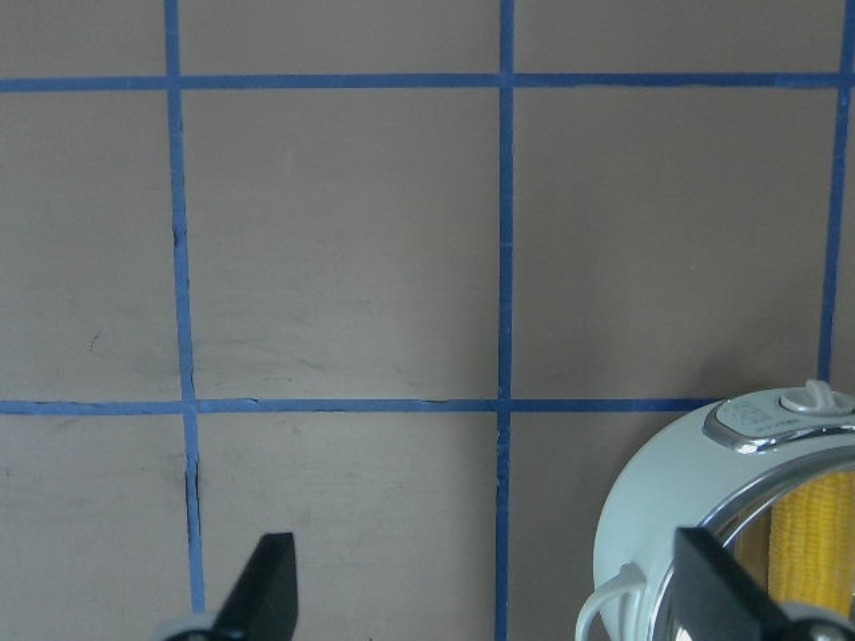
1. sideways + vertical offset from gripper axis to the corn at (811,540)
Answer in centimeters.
22.4 cm to the right / 10.1 cm down
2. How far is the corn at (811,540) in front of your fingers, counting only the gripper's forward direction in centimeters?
about 21.3 cm
